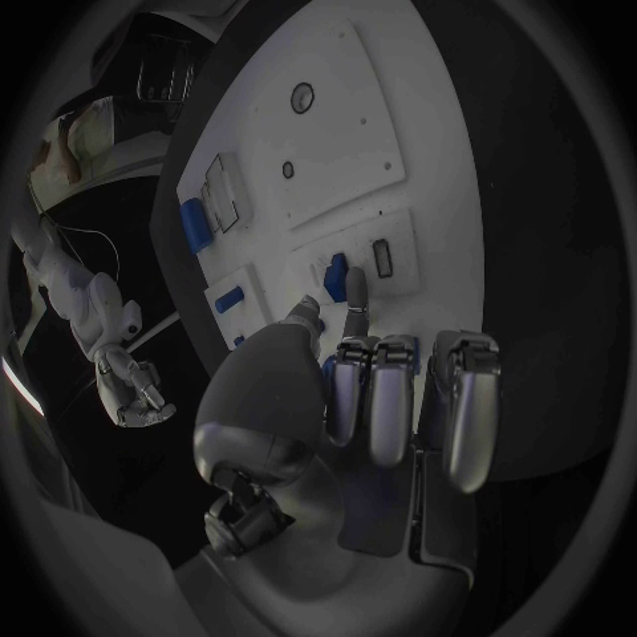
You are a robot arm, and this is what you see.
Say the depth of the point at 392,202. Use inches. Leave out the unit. 4.6
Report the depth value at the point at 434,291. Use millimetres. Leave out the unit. 127
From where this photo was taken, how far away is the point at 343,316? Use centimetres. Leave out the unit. 18.1
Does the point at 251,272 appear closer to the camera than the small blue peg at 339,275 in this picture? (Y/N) N
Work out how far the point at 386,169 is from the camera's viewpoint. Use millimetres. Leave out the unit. 103
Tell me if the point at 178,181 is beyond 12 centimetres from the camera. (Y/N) Y
